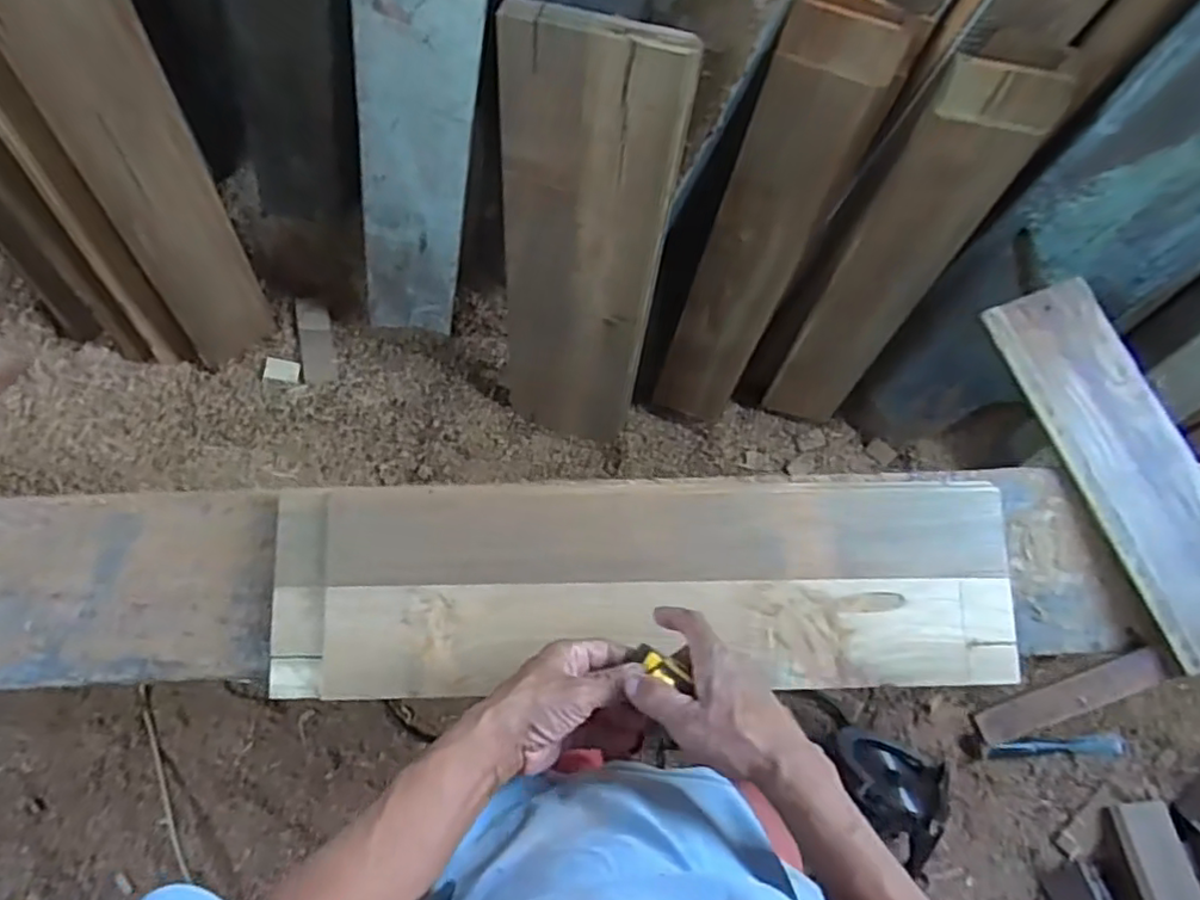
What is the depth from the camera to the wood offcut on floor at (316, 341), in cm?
112.0
